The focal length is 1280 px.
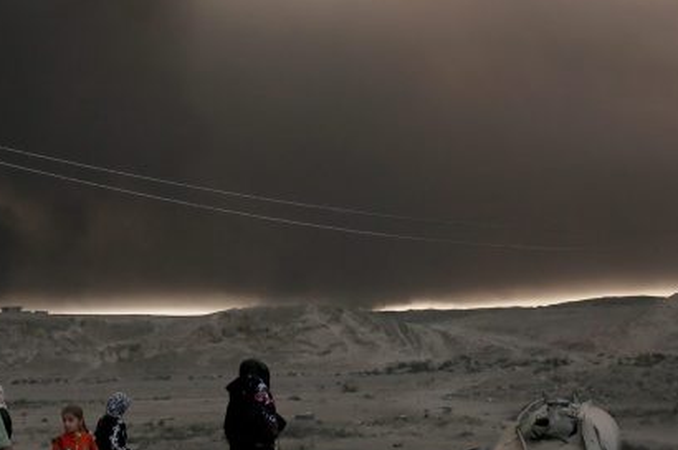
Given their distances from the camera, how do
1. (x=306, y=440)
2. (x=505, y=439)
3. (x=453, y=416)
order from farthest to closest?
1. (x=453, y=416)
2. (x=306, y=440)
3. (x=505, y=439)

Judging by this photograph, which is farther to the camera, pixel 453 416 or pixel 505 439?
pixel 453 416

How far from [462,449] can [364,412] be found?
15.2m

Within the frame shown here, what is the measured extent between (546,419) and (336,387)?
4423 cm

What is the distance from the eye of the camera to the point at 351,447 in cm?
3330

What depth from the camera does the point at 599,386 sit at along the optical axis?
54437mm

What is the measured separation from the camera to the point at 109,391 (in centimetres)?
7482

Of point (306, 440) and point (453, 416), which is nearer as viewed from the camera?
point (306, 440)

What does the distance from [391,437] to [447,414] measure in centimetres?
796

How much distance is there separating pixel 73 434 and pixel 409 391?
163ft

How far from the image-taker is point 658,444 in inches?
1192

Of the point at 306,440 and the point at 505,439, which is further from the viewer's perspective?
the point at 306,440

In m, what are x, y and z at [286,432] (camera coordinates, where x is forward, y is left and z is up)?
(37.82, 1.56, -6.07)

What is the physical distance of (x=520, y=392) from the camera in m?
54.4

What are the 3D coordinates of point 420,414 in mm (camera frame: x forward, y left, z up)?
(44998, -2740, -6501)

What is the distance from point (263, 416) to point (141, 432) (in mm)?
27025

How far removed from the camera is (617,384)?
5507cm

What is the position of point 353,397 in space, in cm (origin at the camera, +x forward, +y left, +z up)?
(5751, -55, -764)

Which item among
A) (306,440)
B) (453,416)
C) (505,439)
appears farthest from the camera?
(453,416)

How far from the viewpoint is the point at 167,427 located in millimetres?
40023

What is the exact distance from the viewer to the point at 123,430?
1431cm

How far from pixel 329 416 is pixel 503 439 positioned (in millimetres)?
22991

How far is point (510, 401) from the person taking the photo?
51.6 m
